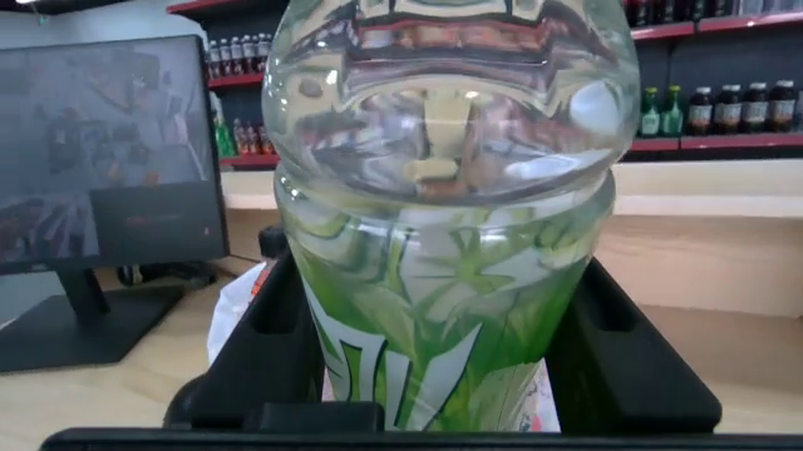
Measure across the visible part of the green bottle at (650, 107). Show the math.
Physical size ≈ 19.4 cm
Edge pixels: (648, 137), (653, 87)
Size in the image = √((653 - 648)² + (137 - 87)²) = 50 px
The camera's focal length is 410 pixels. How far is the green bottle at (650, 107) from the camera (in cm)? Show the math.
Depth = focal length × physical size / size in the image = 410 × 19.4 / 50 = 159.1 cm
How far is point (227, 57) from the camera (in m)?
1.914
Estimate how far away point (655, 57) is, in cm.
166.9
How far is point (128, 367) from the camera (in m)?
0.507
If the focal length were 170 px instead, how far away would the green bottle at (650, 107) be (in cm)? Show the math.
Depth = focal length × physical size / size in the image = 170 × 19.4 / 50 = 66.0 cm
